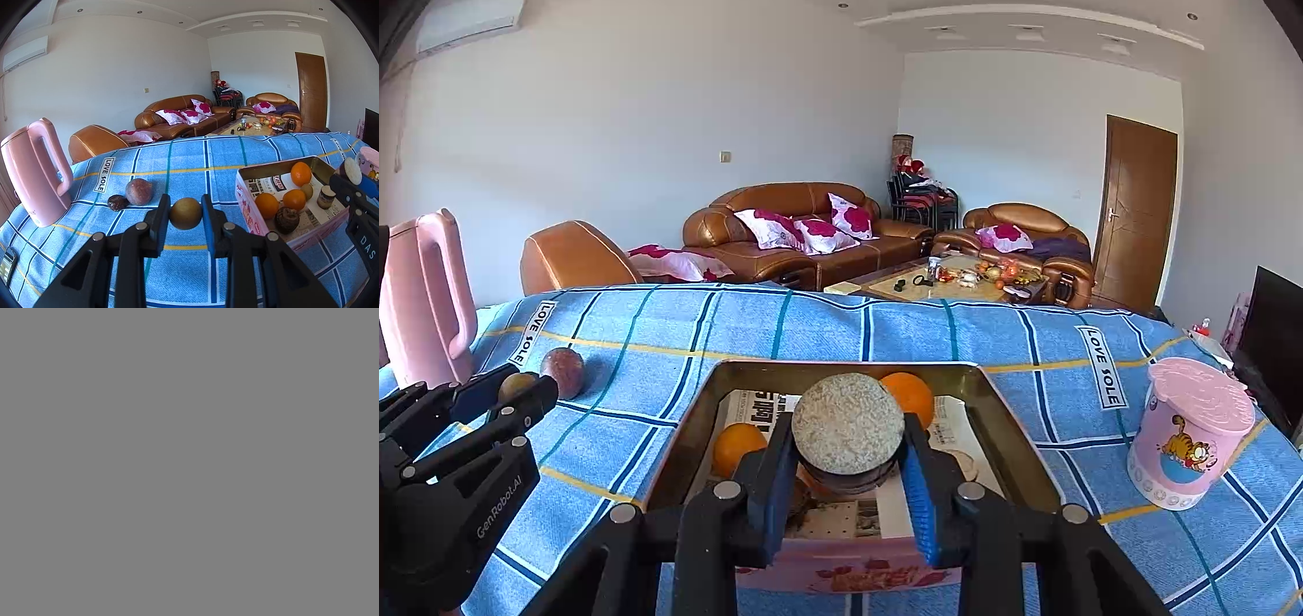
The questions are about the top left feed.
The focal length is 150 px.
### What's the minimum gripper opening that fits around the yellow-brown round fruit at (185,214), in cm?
2.4

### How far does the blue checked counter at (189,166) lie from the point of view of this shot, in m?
0.293

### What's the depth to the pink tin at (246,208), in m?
0.177

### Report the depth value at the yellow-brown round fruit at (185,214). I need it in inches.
4.0

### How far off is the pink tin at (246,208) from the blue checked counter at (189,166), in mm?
148

